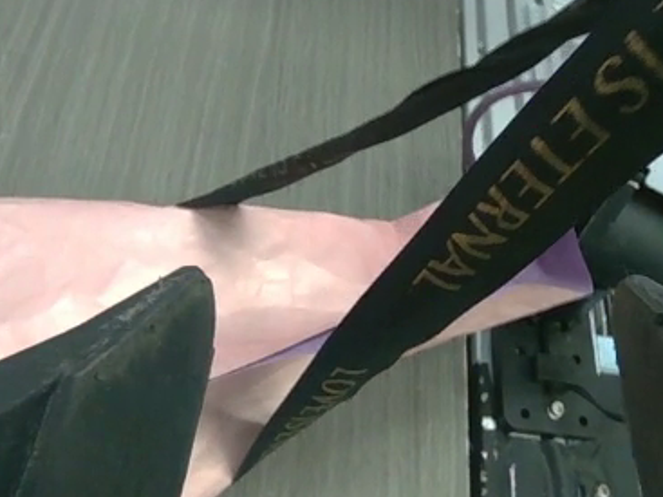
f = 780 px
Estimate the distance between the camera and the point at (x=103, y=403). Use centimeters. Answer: 10.4
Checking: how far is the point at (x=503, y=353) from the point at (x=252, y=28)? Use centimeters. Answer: 28.8
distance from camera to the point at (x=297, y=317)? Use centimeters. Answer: 32.3
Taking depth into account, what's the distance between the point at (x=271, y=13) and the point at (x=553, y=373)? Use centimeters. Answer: 32.4
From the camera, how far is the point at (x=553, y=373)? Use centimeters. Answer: 48.3
